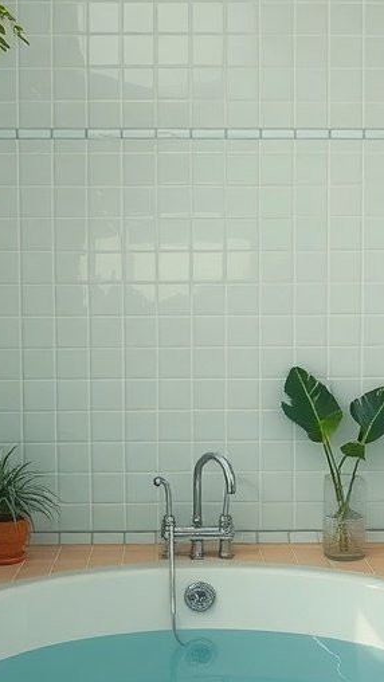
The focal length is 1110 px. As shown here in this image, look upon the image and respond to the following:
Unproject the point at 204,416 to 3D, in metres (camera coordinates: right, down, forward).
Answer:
(0.05, 0.28, 4.08)

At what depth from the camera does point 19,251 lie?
4.09m

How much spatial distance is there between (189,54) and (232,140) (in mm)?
345

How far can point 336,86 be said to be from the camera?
409 centimetres

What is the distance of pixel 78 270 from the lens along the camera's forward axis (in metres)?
4.08

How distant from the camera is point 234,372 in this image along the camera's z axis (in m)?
4.08

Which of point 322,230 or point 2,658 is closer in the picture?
point 2,658

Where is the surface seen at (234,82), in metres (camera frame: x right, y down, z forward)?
(0.15, -0.94, 4.08)

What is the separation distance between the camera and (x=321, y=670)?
3406 mm

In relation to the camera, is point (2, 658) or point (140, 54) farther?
point (140, 54)

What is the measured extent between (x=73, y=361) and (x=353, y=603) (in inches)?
52.9

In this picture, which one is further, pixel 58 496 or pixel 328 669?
pixel 58 496

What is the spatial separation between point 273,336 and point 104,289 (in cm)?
65

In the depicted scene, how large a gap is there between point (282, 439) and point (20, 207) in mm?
1284

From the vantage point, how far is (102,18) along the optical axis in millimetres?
4076

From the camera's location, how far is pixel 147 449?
4.08m

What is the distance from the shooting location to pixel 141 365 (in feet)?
13.4

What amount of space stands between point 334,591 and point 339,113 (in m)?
1.73

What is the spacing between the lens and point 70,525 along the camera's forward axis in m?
4.08

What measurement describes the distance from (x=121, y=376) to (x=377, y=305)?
98cm

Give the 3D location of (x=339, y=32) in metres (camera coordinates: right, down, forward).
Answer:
(0.53, -1.12, 4.09)
